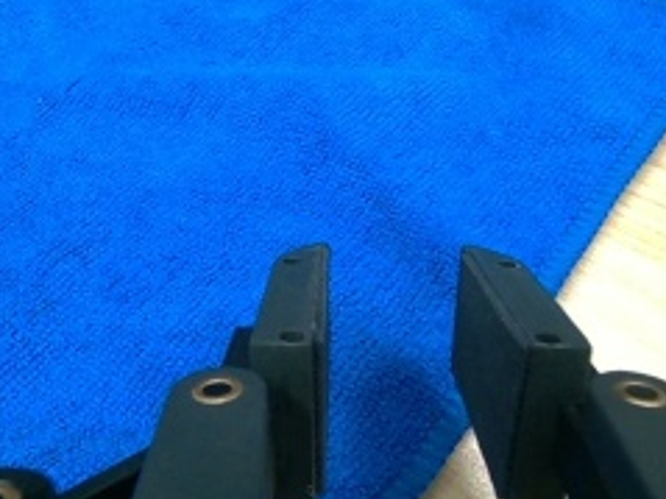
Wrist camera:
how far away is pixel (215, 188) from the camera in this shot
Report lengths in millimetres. Its depth is about 164mm.
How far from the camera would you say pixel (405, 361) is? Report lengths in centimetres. About 12.4cm from the camera.
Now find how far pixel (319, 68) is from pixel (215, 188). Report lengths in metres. Estimated: 0.052m.
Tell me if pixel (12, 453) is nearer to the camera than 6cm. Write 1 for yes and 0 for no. 0
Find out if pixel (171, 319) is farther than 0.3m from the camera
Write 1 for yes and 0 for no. 0
